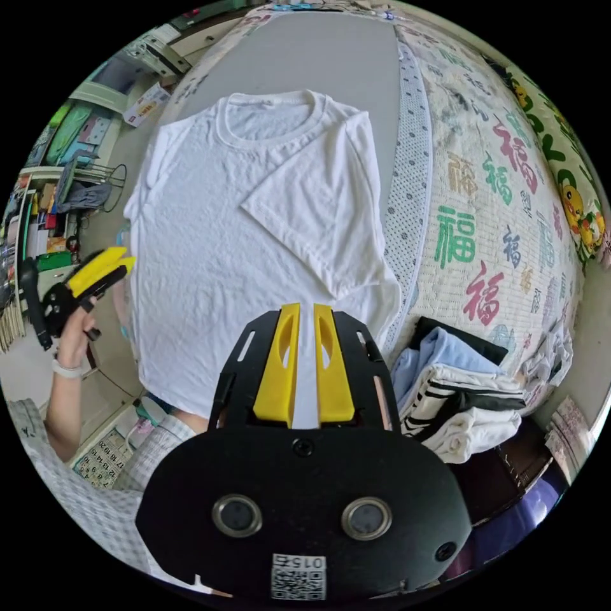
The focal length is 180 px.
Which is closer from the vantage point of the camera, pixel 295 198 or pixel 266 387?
pixel 266 387

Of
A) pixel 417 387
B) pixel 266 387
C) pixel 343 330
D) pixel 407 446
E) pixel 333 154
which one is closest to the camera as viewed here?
pixel 407 446

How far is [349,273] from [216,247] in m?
0.219

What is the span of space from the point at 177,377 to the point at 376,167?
562 mm

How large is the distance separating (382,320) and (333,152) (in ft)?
0.902

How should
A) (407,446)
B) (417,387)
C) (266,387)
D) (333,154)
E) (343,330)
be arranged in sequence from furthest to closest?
(417,387) > (333,154) > (343,330) > (266,387) > (407,446)

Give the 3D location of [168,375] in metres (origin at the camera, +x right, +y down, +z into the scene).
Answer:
(-0.339, 0.158, 0.342)

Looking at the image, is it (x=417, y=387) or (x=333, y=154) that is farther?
(x=417, y=387)

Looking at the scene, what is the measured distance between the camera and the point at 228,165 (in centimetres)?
22.5

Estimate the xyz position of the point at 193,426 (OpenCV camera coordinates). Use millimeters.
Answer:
(-304, 310, 362)

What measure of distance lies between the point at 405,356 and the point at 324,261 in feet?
0.679

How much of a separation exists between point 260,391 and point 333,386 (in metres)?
0.029

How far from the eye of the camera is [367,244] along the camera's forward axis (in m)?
0.233

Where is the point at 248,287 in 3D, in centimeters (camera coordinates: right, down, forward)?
(-9.5, -3.7, 27.7)

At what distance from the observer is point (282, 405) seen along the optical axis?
0.199ft

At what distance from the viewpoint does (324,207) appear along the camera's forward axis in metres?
0.232

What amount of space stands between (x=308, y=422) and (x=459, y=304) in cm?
40.0

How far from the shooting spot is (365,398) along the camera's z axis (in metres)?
0.063

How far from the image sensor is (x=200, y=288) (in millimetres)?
286

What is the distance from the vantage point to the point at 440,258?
250mm

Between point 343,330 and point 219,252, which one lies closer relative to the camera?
point 343,330

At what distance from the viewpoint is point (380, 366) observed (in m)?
0.076

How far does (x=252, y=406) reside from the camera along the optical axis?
60 millimetres
